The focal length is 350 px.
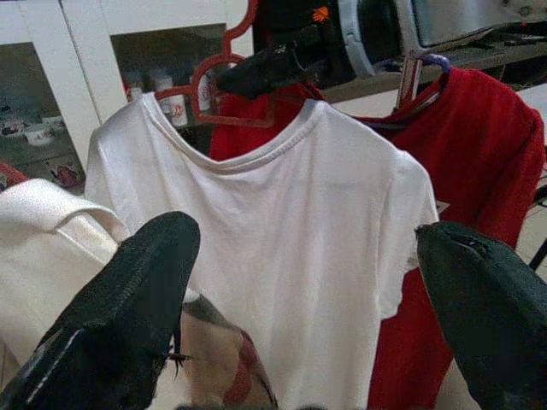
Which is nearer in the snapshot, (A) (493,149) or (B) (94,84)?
(A) (493,149)

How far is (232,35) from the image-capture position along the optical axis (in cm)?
27.5

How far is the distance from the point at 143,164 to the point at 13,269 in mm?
160

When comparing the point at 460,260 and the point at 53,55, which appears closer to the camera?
the point at 460,260

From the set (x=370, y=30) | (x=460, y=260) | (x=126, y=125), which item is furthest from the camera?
(x=126, y=125)

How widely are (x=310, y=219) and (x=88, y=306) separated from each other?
0.30m

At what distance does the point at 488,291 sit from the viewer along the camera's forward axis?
71 millimetres

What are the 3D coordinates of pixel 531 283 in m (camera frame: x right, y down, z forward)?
(0.049, 0.015, 0.067)

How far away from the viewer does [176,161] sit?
356 millimetres

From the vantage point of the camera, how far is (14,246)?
222 millimetres

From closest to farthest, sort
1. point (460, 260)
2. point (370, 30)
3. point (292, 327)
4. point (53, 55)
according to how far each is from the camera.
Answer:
point (460, 260) → point (370, 30) → point (292, 327) → point (53, 55)

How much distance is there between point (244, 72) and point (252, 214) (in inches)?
5.99

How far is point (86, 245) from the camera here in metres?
0.20

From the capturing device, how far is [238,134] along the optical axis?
0.43 meters

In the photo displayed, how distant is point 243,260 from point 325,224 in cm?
11.3

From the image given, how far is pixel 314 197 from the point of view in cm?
34.3

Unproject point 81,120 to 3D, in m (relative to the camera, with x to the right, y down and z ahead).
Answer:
(-0.396, -0.170, 0.688)

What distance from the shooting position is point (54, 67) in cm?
62.2

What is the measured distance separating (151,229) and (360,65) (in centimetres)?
20.9

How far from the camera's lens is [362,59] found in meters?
0.24

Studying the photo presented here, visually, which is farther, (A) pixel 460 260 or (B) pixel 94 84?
(B) pixel 94 84

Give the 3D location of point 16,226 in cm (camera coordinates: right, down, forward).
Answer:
(-15.8, 1.3, 20.7)

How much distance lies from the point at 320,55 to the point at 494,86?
0.754 ft
